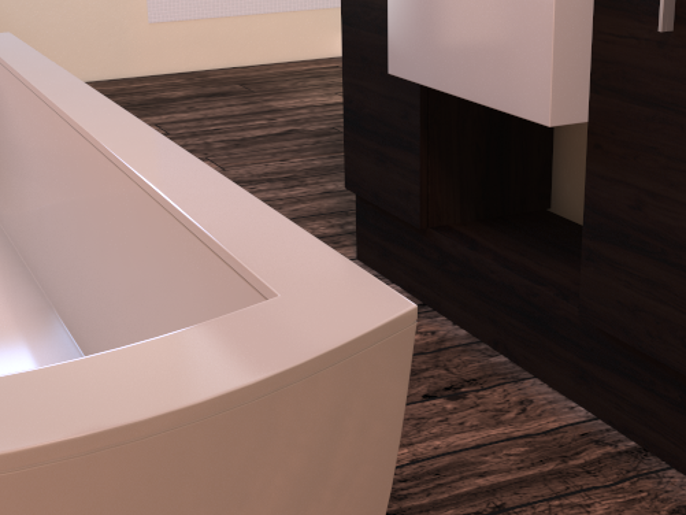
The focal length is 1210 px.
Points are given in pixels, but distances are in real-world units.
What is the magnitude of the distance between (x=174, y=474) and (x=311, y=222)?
2.63 m

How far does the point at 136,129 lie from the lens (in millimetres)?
1862

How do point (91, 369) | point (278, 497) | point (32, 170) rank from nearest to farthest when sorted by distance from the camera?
1. point (91, 369)
2. point (278, 497)
3. point (32, 170)

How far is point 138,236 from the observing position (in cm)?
165

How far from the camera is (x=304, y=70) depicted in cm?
601

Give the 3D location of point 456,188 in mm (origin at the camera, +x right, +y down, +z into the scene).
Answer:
(265, -163, 2850)

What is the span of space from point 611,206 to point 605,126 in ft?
0.46

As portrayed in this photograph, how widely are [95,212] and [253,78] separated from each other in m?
4.02

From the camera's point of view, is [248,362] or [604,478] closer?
[248,362]

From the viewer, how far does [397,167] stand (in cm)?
289

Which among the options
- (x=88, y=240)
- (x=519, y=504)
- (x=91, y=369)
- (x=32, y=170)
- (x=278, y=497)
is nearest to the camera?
(x=91, y=369)

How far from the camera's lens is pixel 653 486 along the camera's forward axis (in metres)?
2.14

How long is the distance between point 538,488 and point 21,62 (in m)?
1.34

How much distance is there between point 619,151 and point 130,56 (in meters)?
4.17

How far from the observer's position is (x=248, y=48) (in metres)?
6.15

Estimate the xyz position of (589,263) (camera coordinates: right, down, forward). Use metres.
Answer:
(0.45, 0.01, 2.25)

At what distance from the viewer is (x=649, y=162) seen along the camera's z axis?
2039 mm

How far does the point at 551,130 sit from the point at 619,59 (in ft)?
2.79

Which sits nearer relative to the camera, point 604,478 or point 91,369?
point 91,369

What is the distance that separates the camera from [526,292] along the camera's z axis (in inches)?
99.1

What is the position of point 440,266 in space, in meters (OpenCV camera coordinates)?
(0.22, 0.02, 2.84)

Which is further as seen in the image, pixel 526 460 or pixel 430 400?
pixel 430 400

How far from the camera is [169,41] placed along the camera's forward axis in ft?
19.6
